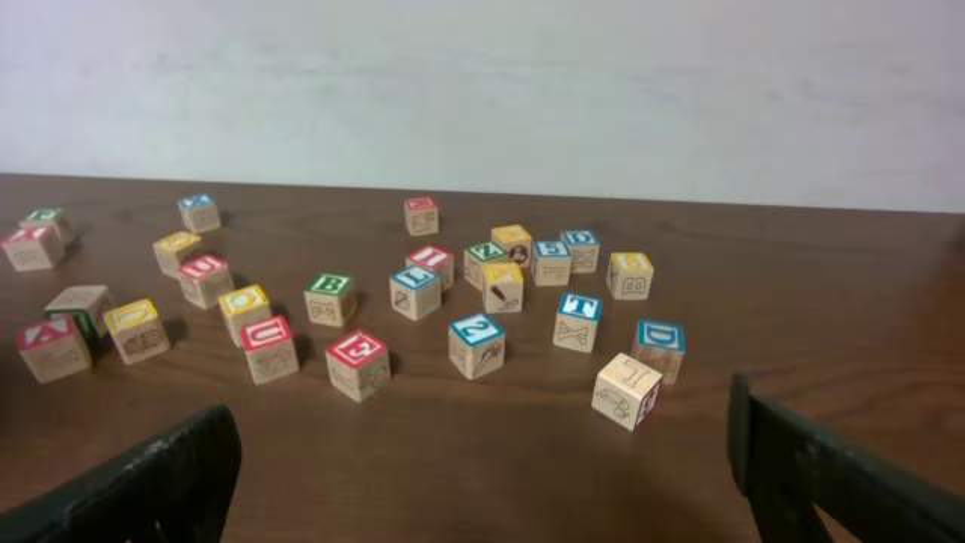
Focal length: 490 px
Input: Which word wrongly describes where the yellow-topped cube at <246, 306> is relative to the blue-lettered cube at <477, 337>, left or right?
1) left
2) right
Output: 2
Input: With x counting up from the image's left edge, would assigning the blue-lettered cube at <477, 337>'s x to the yellow-topped cube at <246, 306> by mistake give an x that is too small or too large?
1) too large
2) too small
Output: 1
